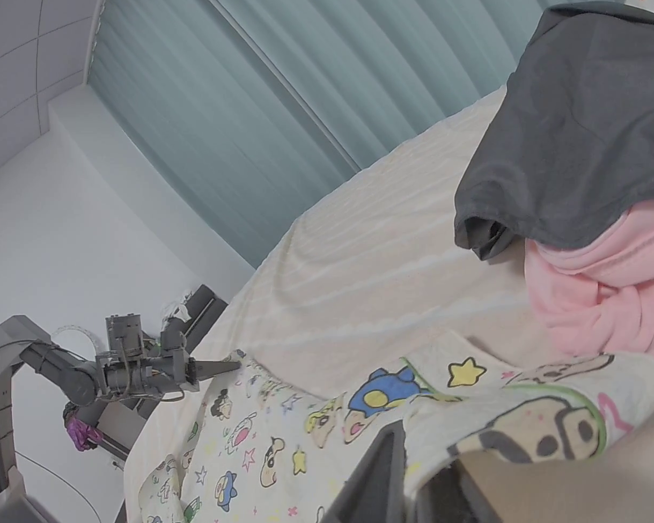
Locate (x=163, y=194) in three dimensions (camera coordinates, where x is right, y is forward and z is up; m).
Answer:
(-1.517, 2.454, 0.605)

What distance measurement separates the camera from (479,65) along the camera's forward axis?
929 mm

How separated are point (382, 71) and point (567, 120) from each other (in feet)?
4.336

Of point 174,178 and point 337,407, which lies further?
point 174,178

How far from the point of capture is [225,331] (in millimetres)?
804

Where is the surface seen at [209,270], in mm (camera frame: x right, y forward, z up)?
(-1090, 2570, -74)

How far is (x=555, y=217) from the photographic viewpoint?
0.103 metres

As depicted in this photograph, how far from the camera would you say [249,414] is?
305mm

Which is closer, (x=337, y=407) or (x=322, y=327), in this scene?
(x=337, y=407)

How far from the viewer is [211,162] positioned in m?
2.078

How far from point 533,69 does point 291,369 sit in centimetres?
38.4

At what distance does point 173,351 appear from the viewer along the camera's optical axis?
424 millimetres

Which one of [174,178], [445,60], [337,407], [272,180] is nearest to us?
[337,407]

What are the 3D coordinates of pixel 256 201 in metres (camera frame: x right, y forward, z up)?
(-0.542, 2.142, 0.453)

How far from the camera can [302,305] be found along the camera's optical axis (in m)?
0.472

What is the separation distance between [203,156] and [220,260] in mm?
966

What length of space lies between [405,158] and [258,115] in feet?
3.924

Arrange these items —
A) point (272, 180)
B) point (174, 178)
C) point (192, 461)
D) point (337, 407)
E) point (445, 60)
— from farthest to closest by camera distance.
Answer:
1. point (174, 178)
2. point (272, 180)
3. point (445, 60)
4. point (192, 461)
5. point (337, 407)

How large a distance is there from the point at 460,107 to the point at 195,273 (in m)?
2.416

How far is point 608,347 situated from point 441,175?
0.432 m

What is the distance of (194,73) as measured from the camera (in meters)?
1.593

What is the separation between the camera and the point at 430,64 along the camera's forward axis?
40.67 inches

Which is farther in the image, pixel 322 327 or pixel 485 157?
pixel 322 327
